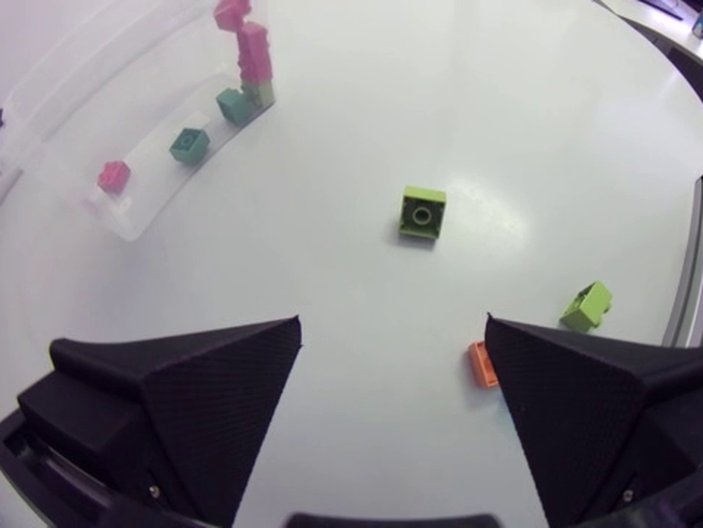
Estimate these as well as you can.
[INFO] distance camera to the green brick at pixel (423, 200) (millimetres): 242
[INFO] the green brick at pixel (423, 200) measured width (millimetres): 32
